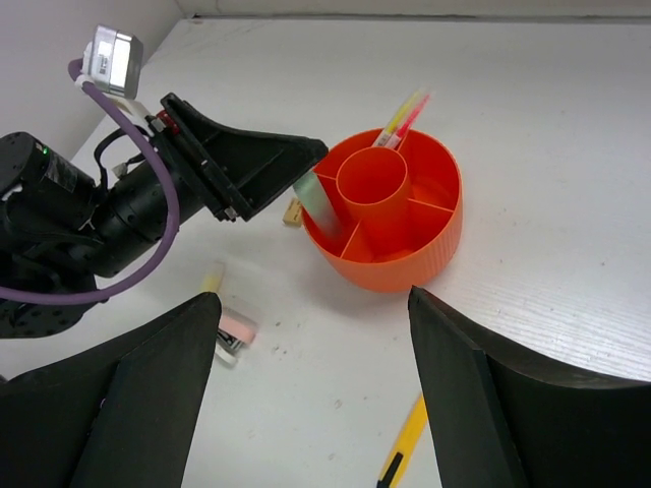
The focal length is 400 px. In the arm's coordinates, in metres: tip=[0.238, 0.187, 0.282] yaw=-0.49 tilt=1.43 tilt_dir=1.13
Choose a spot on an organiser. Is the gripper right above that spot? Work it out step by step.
Organiser: at (392, 219)
Going straight down, the gripper lands at: (411, 410)
Offset right in the picture ≈ 0.013 m, ignoring height (the point only appears left of the landing spot because of the viewpoint)
Offset up in the picture ≈ 0.144 m
Picture right, in the arm's axes = (cos(yaw), sin(yaw)) = (cos(-0.49), sin(-0.49)) = (0.882, -0.471)
Picture up, in the arm's axes = (-sin(yaw), cos(yaw)) = (0.471, 0.882)
Move = offset right · picture right + offset up · picture up = 0.013 · (0.882, -0.471) + 0.144 · (0.471, 0.882) = (0.079, 0.121) m
New position = tip + move = (0.238, 0.187) + (0.079, 0.121) = (0.317, 0.308) m
Length of the move = √(0.079² + 0.121²) = 0.145 m
Lined up (within 0.02 m)? 0.145 ≥ 0.02, so no
